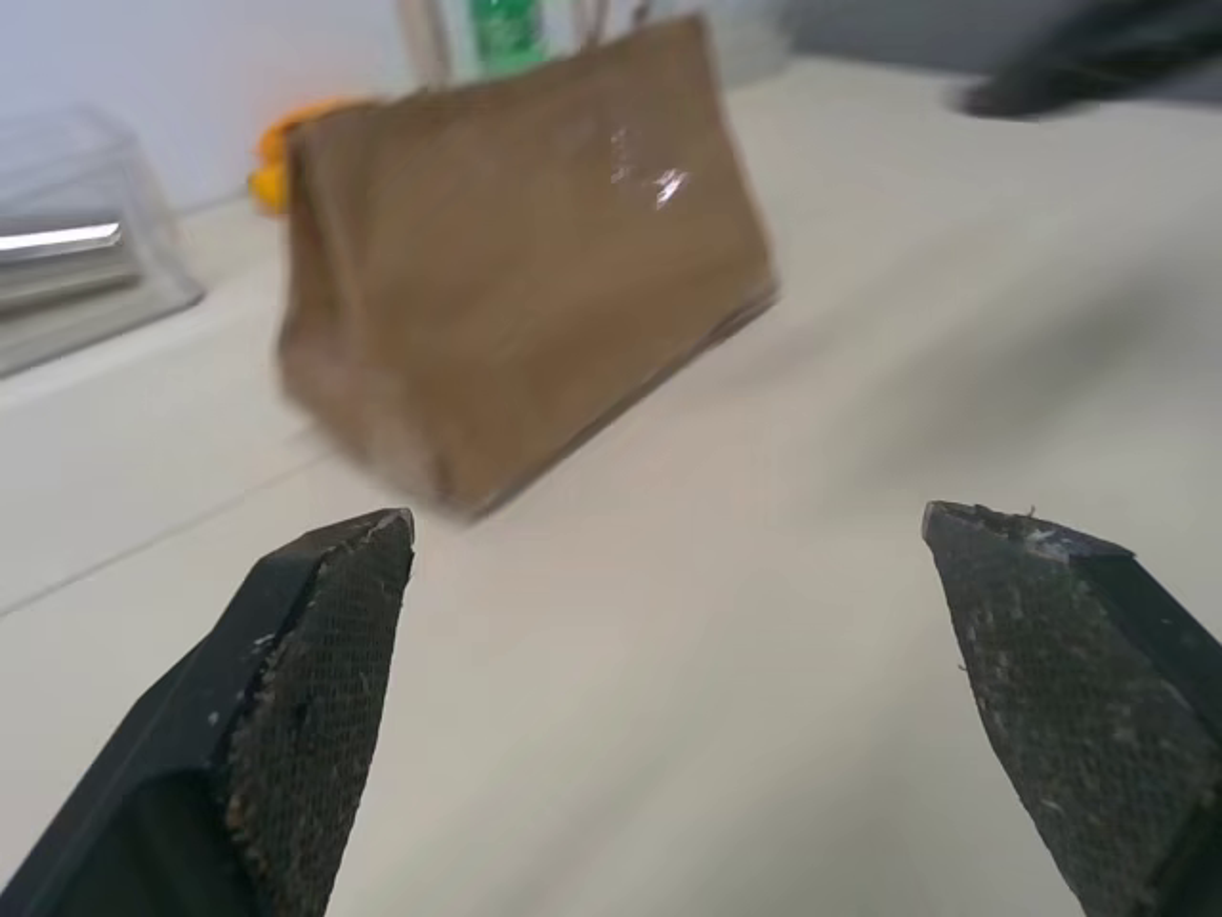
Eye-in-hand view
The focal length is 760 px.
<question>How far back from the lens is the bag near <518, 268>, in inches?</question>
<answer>11.1 inches.</answer>
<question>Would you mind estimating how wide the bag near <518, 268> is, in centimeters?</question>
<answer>14.1 centimeters.</answer>
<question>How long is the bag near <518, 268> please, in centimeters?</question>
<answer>22.1 centimeters.</answer>
